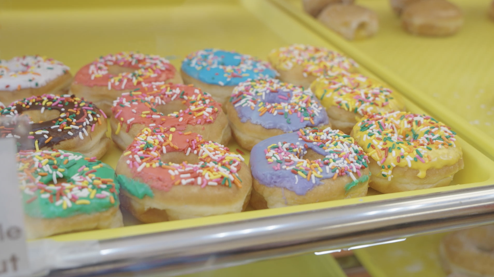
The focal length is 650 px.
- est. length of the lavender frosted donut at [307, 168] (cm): 8
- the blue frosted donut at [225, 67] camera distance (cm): 62
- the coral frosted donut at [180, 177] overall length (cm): 9
